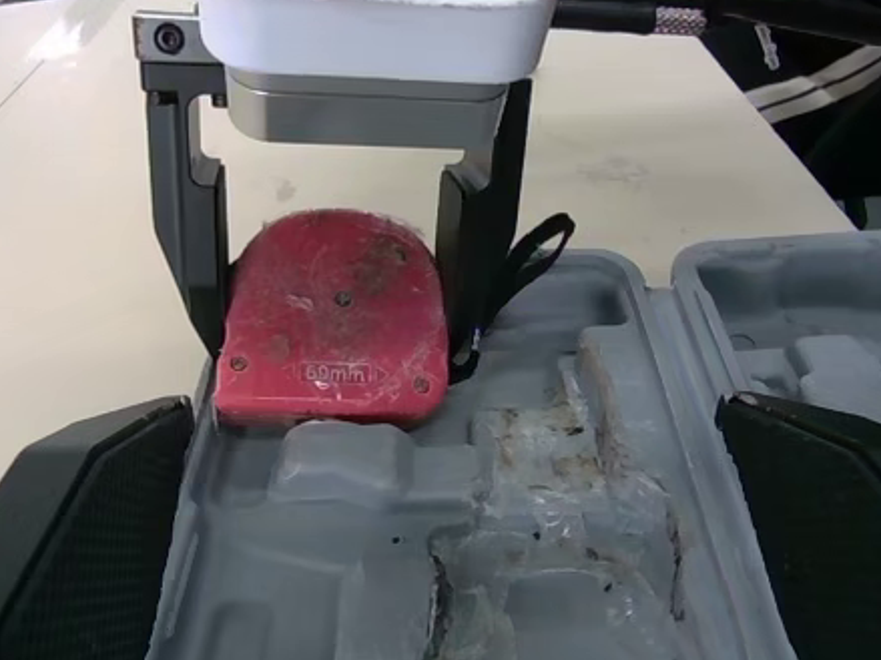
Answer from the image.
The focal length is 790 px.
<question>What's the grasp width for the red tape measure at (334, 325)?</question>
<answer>Roughly 5.5 cm.</answer>
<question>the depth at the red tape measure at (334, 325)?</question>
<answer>Somewhere near 19.9 cm.</answer>
